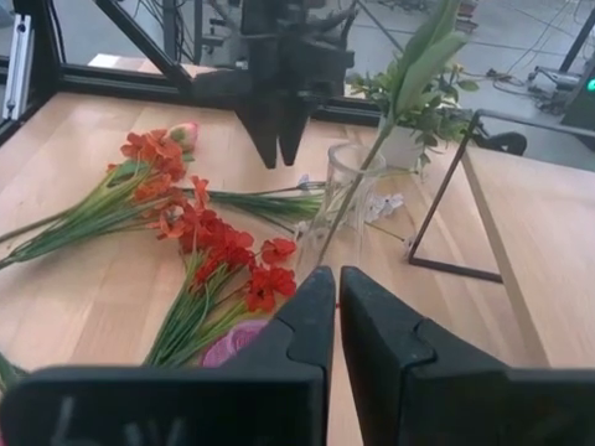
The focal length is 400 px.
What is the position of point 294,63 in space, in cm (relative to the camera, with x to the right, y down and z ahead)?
(-0.3, -15.7, 39.2)

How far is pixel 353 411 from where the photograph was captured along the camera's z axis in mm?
305

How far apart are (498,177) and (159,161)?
320mm

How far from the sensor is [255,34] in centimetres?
38.3

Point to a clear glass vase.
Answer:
(348, 186)

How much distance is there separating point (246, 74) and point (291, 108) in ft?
0.261

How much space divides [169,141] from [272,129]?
0.111m

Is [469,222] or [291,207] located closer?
[291,207]

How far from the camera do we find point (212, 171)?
0.521m

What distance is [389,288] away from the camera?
0.414 m

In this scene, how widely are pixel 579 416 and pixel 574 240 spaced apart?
27.9cm

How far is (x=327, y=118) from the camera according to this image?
688mm

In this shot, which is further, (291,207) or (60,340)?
(291,207)

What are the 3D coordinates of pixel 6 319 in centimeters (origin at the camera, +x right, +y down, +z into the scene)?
(-23.3, 7.7, 31.6)

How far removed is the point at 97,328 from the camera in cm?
32.2

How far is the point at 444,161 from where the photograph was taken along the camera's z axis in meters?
0.639

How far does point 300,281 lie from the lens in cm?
39.9

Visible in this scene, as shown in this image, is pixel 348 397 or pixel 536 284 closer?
pixel 536 284
